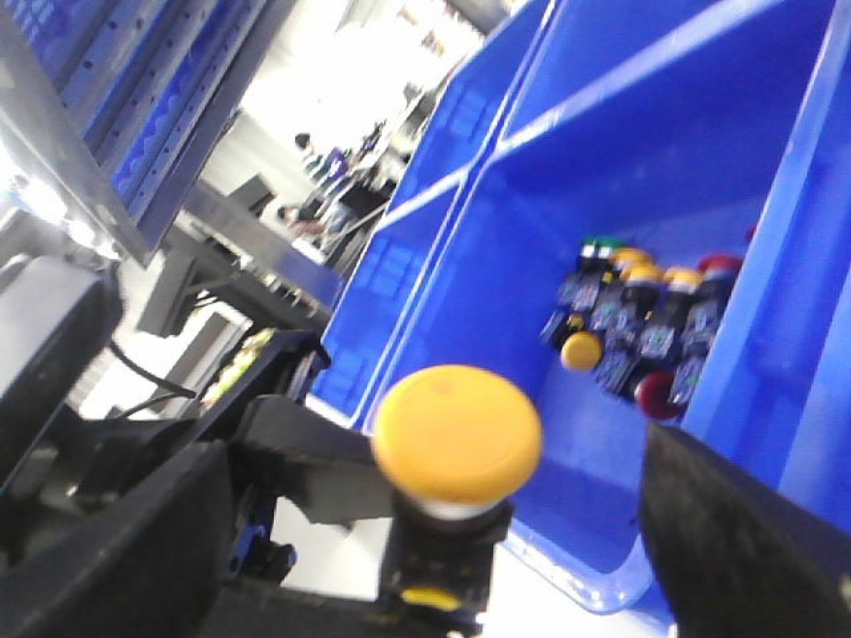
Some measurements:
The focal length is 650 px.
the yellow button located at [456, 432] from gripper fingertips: 2.8 cm
